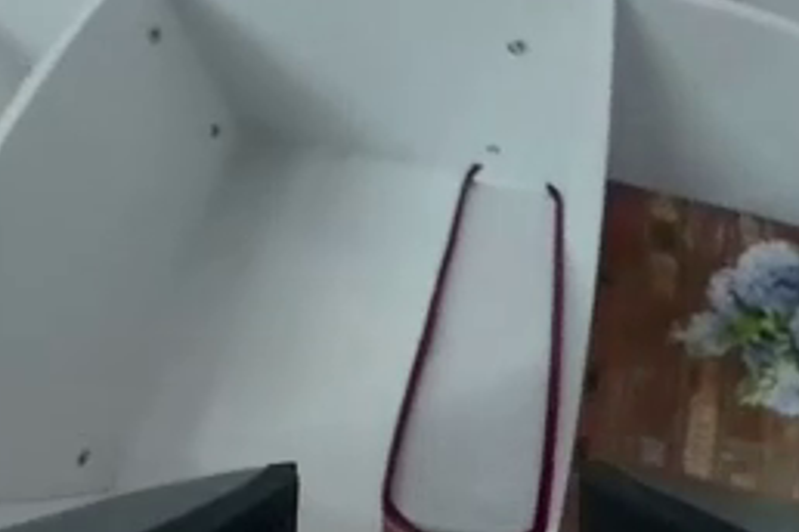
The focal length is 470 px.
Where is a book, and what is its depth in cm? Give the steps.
Pixel: (478, 378)
Edge pixels: (413, 371), (561, 403)
Span in the image = √((561 − 413)² + (403 − 371)²) = 151 px
Physical span ≈ 4.8 cm
Distance from the camera = focal length × physical span / span in the image = 470 × 4.8 / 151 = 14.9 cm
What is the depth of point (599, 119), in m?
0.212
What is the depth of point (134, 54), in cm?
29.8
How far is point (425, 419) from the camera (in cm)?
13.5
